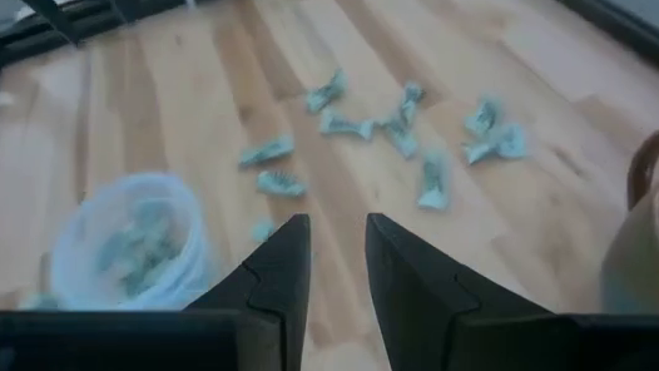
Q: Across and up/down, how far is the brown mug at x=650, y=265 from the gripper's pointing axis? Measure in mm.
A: 163 millimetres to the right / 62 millimetres down
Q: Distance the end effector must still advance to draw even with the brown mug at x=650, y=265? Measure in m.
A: about 0.072 metres
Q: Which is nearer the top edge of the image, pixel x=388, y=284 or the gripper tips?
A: the gripper tips
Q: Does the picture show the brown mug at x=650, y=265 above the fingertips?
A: no
